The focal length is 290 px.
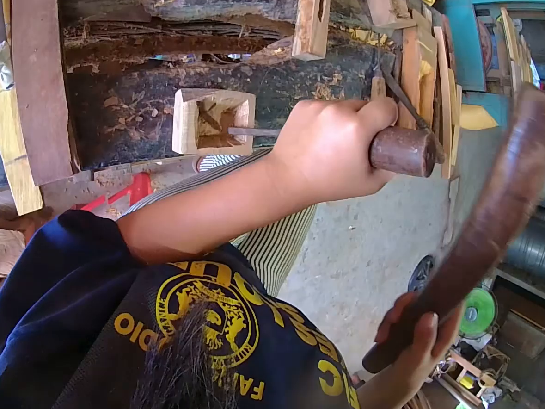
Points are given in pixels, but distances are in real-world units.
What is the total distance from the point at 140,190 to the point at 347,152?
795 millimetres

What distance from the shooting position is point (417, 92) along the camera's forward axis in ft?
1.772

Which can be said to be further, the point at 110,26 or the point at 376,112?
the point at 110,26

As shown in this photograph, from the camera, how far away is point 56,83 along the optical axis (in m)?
0.247

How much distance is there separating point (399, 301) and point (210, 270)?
195 millimetres

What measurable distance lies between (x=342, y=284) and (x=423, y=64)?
147.5cm

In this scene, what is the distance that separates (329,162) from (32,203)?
1.200 ft

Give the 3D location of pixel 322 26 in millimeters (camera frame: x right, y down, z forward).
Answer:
(90, -281, 386)

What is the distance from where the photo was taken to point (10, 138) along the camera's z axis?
244 mm

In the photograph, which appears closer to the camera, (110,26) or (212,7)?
(212,7)

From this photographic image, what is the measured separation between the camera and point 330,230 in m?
1.528

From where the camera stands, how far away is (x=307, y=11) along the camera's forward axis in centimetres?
38.3

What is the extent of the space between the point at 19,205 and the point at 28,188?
0.098 ft

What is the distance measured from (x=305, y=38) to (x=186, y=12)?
0.621 feet

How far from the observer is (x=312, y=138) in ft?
0.665

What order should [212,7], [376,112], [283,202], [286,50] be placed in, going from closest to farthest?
[376,112]
[283,202]
[212,7]
[286,50]

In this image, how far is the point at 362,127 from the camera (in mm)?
184

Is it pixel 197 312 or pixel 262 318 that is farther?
pixel 262 318

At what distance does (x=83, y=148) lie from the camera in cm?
31.3

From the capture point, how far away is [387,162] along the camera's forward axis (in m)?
0.192

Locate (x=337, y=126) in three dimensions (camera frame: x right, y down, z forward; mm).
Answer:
(47, -53, 190)

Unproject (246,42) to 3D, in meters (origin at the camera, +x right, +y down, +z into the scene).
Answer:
(-0.050, -0.378, 0.589)

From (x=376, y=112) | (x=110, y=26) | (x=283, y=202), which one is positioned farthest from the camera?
(x=110, y=26)
